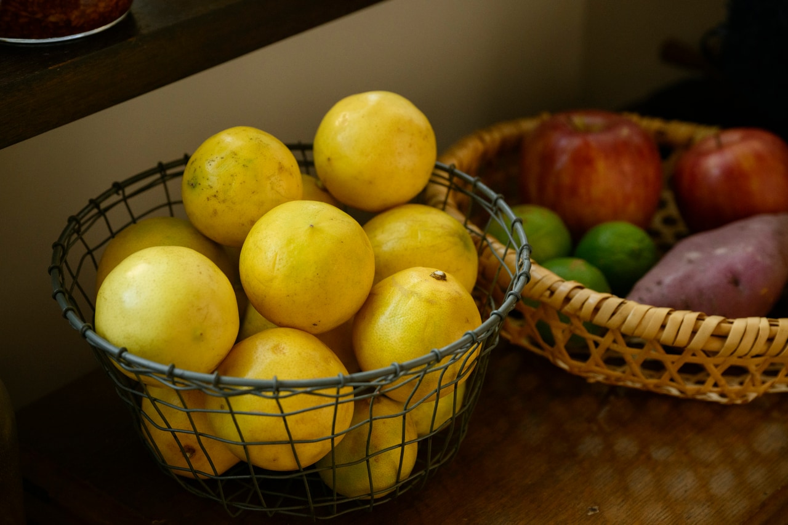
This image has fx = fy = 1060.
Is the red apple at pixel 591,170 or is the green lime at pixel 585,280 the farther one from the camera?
red apple
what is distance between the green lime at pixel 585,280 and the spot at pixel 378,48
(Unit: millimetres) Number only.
226
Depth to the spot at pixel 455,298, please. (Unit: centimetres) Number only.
48.1
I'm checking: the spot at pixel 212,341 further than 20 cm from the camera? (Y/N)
Y
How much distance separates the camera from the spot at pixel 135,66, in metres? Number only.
0.530
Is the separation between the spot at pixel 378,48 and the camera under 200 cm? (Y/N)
Y
